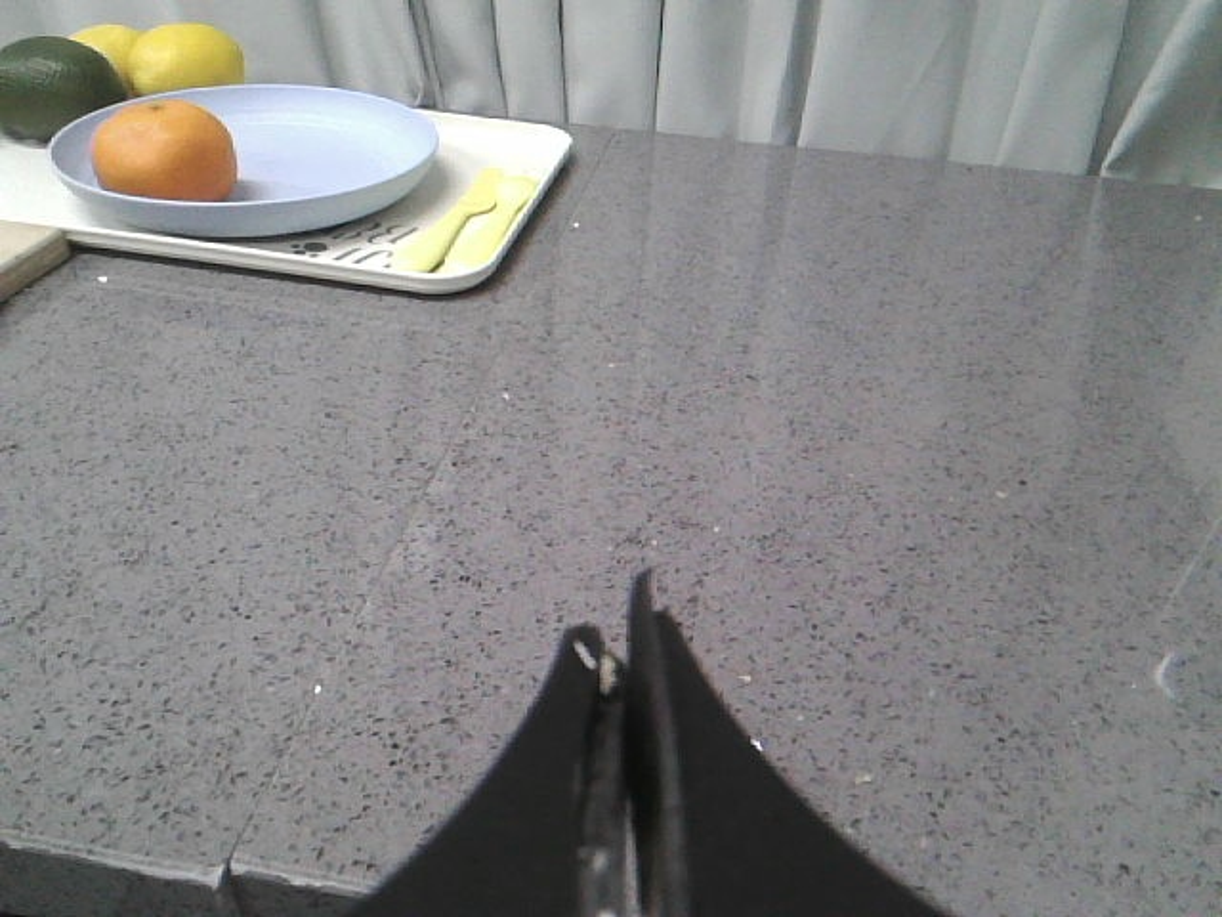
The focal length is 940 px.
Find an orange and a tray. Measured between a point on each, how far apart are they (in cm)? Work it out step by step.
Orange: at (163, 148), depth ≈ 50.6 cm
Tray: at (350, 253), depth ≈ 52.9 cm
Difference across the image ≈ 10.6 cm
Depth difference = 52.9 - 50.6 = 2.3 cm
Distance = sqrt(difference across the image^2 + depth difference^2) = sqrt(10.6^2 + 2.3^2) = 10.8 cm
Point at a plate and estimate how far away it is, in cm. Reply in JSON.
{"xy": [329, 157], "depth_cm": 65.4}
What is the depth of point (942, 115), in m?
0.715
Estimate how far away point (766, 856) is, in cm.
6.7
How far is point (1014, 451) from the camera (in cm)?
41.2
